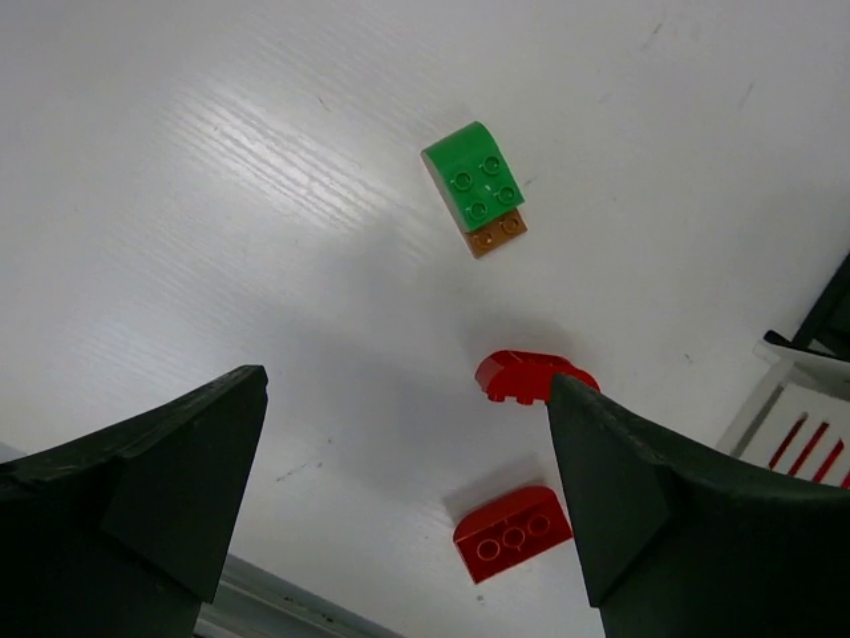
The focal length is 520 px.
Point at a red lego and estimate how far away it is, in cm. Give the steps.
Pixel: (523, 524)
Edges: (496, 500), (525, 560)
Apparent size = sqrt((525 - 496)^2 + (560 - 500)^2) = 67 px
Physical size ≈ 3.6 cm
Distance = focal length * physical size / apparent size = 520 * 3.6 / 67 = 27.9 cm
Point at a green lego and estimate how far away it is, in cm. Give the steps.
Pixel: (468, 166)
Edges: (450, 136), (496, 218)
Apparent size = sqrt((496 - 450)^2 + (218 - 136)^2) = 94 px
Physical size ≈ 4.7 cm
Distance = focal length * physical size / apparent size = 520 * 4.7 / 94 = 26.0 cm
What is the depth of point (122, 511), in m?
0.081
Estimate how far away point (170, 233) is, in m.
0.271
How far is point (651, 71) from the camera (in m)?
0.283
